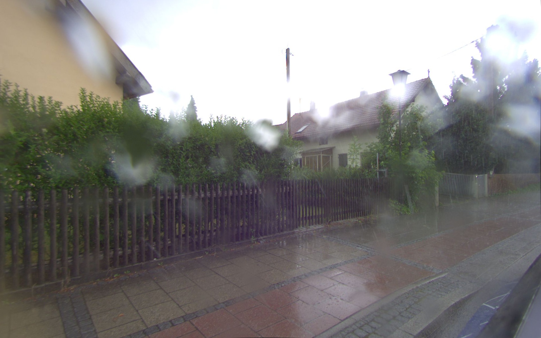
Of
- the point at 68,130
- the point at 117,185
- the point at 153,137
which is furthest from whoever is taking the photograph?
the point at 153,137

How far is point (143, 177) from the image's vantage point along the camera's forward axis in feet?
13.1

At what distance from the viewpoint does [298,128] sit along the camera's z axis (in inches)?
981

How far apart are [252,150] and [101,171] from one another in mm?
2514

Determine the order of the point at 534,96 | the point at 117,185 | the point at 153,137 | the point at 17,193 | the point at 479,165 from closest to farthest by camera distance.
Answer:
the point at 17,193 → the point at 117,185 → the point at 153,137 → the point at 479,165 → the point at 534,96

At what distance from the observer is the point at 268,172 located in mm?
5473

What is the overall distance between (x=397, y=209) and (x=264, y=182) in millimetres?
5019

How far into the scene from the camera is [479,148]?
42.5ft

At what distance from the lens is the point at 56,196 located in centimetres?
315

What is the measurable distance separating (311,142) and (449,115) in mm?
10336

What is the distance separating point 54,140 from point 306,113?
85.3 ft

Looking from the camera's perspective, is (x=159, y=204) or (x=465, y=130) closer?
(x=159, y=204)

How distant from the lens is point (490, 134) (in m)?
12.9

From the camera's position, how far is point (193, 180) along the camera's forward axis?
14.4ft

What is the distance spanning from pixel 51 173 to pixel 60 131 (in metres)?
0.48

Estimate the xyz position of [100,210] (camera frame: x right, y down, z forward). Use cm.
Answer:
(-240, 62, 403)

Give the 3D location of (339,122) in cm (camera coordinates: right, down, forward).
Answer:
(536, -304, 2052)

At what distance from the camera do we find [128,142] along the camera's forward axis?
382 cm

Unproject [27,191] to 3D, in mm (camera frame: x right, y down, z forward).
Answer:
(-2877, 297, 3362)

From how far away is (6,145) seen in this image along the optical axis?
2.96 meters

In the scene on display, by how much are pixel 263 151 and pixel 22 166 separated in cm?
361

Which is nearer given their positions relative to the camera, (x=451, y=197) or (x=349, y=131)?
(x=451, y=197)

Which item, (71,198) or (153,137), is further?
(153,137)
